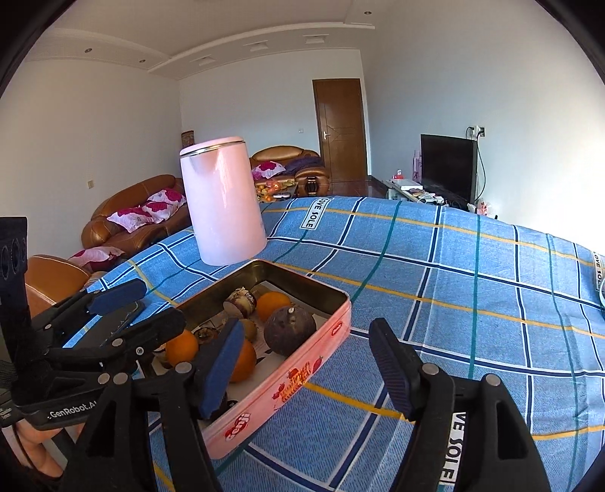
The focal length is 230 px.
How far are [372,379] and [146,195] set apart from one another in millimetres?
3176

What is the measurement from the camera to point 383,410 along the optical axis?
0.154 m

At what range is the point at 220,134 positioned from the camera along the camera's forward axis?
369.4cm

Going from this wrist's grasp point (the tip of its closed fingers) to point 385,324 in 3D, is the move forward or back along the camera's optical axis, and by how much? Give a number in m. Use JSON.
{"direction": "back", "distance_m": 0.025}

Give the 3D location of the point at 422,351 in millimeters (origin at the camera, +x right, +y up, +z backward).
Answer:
(117, -90, -198)

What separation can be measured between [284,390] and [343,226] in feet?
1.024

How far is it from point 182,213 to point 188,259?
2.267m

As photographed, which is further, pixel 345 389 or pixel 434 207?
pixel 434 207

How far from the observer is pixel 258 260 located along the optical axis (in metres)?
0.306

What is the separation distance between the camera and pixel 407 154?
247.7cm

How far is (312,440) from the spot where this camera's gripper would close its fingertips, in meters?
0.103

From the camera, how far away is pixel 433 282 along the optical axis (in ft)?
0.948

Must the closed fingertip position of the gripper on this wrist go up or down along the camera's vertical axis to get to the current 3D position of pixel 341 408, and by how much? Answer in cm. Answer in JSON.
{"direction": "down", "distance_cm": 8.6}

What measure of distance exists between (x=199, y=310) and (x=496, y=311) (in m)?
0.374

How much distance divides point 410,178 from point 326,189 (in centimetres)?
124.2

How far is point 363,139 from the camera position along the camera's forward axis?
392.2 cm

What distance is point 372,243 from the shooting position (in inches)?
14.87

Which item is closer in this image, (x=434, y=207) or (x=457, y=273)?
(x=457, y=273)

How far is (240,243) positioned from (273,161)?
3.581m

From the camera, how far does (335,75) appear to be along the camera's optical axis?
10.656 feet

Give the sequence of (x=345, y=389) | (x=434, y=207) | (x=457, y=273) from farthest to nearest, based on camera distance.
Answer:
(x=434, y=207), (x=457, y=273), (x=345, y=389)

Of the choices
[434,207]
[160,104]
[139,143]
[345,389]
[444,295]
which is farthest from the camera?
[160,104]

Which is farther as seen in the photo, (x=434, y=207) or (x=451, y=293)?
(x=434, y=207)

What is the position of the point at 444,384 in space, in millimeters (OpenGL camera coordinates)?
(49, -44, -63)

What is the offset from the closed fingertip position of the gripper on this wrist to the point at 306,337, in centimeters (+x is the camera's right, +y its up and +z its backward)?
(0.0, -3.0, -6.6)

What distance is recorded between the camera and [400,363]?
0.078m

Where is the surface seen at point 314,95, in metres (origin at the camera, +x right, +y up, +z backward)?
(0.155, 3.000, -3.459)
